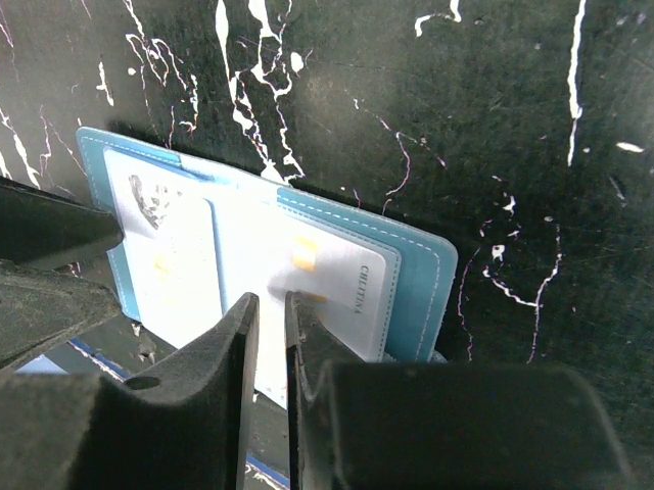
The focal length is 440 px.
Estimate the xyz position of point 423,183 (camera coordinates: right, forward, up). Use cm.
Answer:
(2.5, 11.8, 1.6)

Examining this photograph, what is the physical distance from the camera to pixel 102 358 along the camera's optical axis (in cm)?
31.9

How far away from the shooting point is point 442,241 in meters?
0.122

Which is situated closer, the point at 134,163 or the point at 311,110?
the point at 311,110

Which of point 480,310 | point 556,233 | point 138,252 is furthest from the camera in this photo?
point 138,252

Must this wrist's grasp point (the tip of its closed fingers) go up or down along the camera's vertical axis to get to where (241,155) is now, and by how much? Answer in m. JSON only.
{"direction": "up", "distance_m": 0.049}

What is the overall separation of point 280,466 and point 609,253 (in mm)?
209

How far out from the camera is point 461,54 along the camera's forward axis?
99 mm

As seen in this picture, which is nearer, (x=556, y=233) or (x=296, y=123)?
(x=556, y=233)

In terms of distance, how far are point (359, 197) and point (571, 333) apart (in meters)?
0.066

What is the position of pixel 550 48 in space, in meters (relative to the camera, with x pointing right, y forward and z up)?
(0.044, 0.091, 0.039)

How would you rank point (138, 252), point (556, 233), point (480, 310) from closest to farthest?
point (556, 233) < point (480, 310) < point (138, 252)

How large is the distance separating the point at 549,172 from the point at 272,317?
103 millimetres

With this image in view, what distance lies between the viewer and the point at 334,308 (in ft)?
0.479

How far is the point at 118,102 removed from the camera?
16.7 cm

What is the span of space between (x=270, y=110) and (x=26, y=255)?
123 millimetres

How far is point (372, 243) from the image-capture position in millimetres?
131

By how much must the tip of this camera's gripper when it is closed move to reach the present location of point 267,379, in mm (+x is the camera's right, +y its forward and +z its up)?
(-6, 39, -38)

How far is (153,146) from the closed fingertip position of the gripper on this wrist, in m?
0.076

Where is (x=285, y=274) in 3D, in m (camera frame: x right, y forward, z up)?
(-0.014, 0.152, -0.010)

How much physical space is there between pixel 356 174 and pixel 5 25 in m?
0.174

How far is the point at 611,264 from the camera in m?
0.104

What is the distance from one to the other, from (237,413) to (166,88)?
0.113m

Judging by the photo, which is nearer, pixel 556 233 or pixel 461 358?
pixel 556 233

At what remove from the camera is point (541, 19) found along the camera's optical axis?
89 millimetres

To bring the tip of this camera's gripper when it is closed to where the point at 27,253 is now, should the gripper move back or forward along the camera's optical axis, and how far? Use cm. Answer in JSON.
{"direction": "forward", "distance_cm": 2.5}

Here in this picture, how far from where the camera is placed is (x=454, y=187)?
114mm
